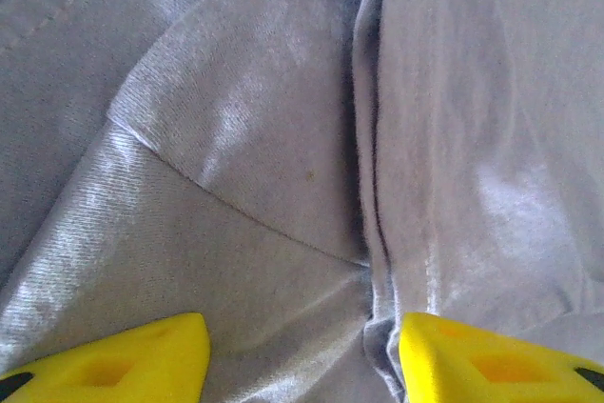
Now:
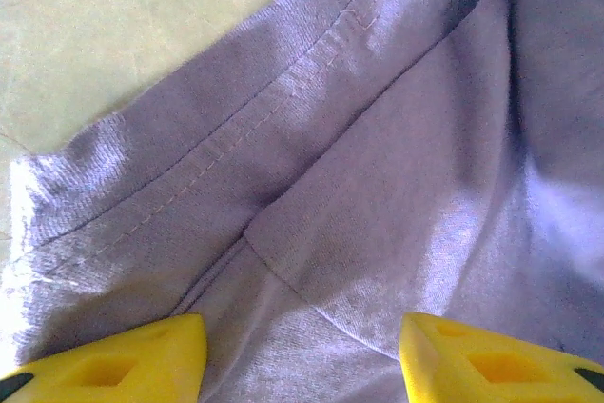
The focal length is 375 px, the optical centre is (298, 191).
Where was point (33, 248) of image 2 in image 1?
out of view
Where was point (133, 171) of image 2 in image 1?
out of view
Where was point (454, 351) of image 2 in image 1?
on the gripper
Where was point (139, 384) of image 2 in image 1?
on the gripper
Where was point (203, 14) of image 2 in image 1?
out of view
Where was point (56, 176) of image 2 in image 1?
out of view
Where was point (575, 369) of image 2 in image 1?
on the gripper
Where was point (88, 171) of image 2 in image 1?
out of view
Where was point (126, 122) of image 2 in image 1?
out of view
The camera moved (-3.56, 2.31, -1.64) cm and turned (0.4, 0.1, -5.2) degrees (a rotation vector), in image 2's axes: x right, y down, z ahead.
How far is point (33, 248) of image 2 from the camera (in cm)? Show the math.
Same point in image 1: out of view, so can't triangulate
Estimated depth ≈ 7.4 cm
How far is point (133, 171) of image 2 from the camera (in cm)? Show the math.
Same point in image 1: out of view, so can't triangulate
Estimated depth ≈ 8.1 cm
